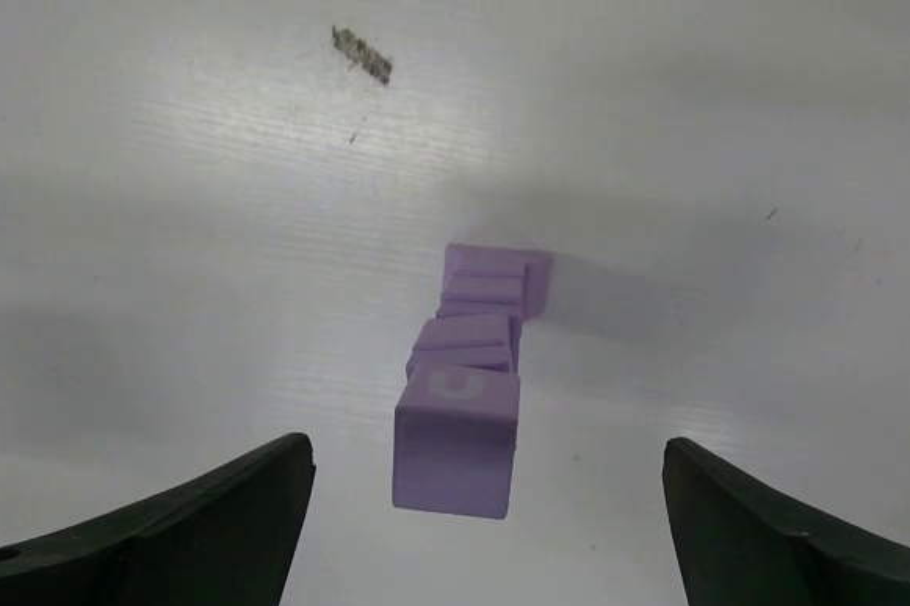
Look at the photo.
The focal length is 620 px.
How much lateral travel brings the tool tip in line with the block at pixel column 458, row 414 in mm? -> 7 millimeters to the left
How much does the wrist need to advance for the fingertips to be even with the block at pixel column 458, row 414 in mm? -> About 8 millimeters
